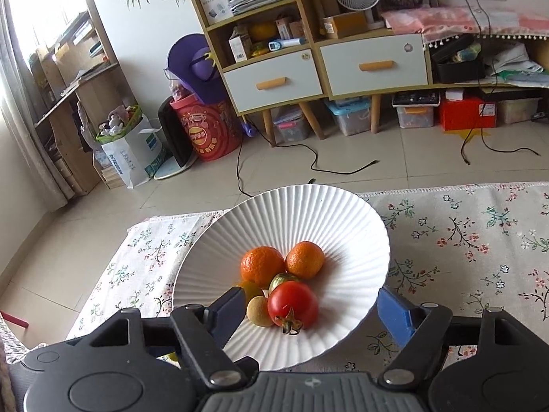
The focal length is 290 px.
Direction in the image for moving the white ribbed bowl located at 330,217 to the red tomato located at 293,305? Select up or down.
[A] up
[B] down
Answer: B
From this view, does the red tomato located at 293,305 appear narrower than 7 centimeters?
[A] No
[B] Yes
Answer: B
